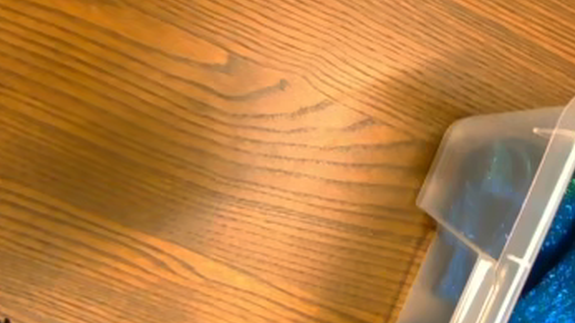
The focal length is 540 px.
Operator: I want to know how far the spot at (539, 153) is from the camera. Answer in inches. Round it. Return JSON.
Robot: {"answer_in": 9}
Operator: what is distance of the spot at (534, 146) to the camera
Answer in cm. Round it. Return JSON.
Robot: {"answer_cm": 24}
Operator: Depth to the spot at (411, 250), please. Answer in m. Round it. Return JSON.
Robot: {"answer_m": 0.36}
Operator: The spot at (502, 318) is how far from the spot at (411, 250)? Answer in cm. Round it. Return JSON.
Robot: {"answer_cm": 14}
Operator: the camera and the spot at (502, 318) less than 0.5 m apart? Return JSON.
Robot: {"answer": true}
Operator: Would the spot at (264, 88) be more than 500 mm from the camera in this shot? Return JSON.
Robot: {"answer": false}
